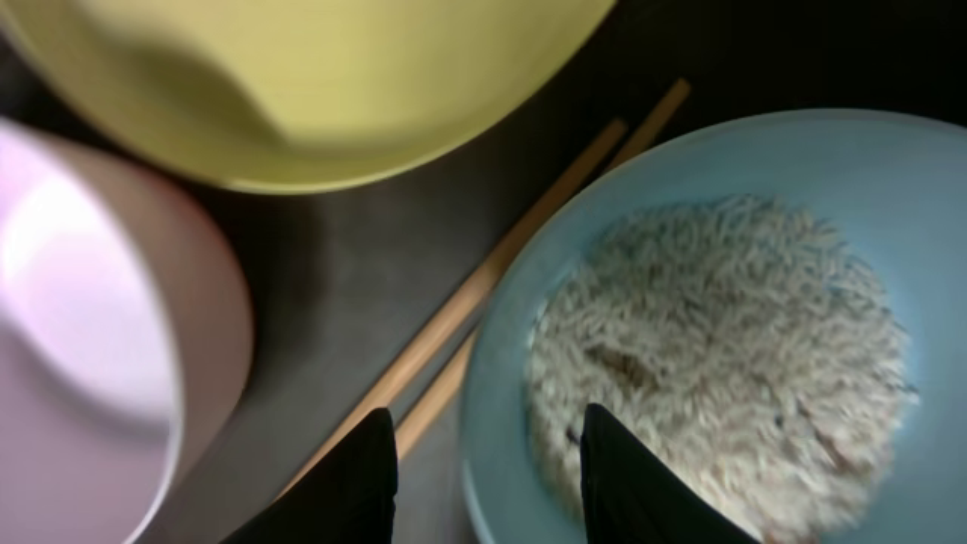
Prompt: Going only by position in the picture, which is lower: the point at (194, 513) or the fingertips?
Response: The point at (194, 513).

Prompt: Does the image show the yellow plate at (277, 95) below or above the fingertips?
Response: Above.

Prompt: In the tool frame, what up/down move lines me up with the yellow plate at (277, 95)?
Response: 5.8 cm up.

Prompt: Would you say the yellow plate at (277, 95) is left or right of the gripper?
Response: left

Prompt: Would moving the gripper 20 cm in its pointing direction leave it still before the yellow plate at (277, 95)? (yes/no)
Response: No.

